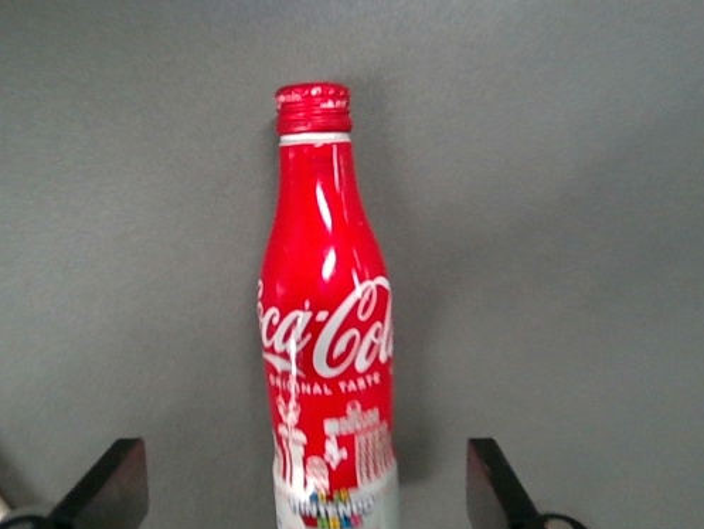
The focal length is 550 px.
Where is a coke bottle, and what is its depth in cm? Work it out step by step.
Location: (323, 307)
Endpoints: (260, 331), (392, 325)
Apparent size = √((392 - 260)² + (331 - 325)²) = 132 px
Physical size ≈ 4.9 cm
Depth = focal length × physical size / apparent size = 550 × 4.9 / 132 = 20.4 cm
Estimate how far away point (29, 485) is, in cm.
25.0
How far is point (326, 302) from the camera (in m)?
0.191
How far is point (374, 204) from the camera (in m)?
0.234
